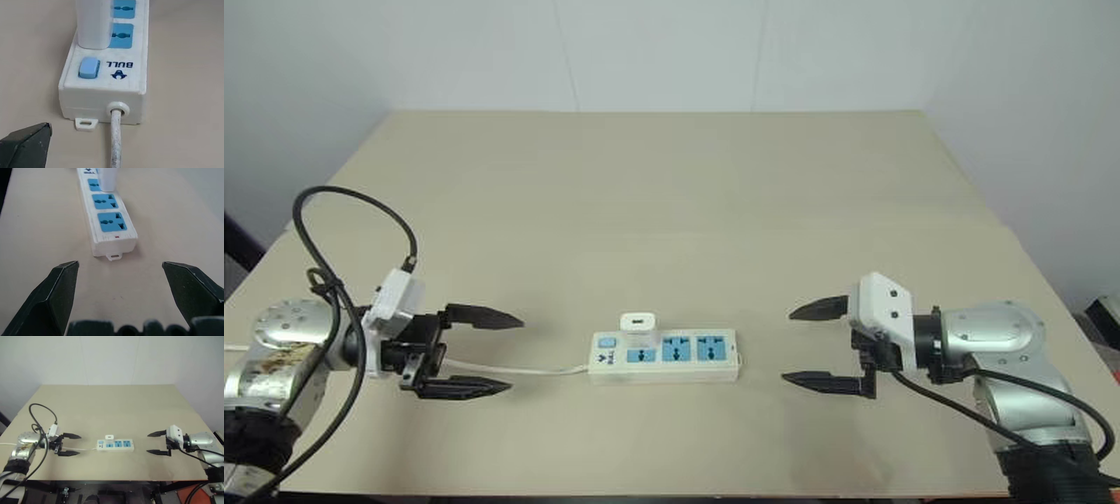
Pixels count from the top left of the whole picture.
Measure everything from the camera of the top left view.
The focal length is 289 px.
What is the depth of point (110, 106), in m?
0.185
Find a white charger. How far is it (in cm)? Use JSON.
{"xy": [94, 6], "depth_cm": 17.8}
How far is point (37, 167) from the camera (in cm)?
8.7
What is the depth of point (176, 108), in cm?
21.2
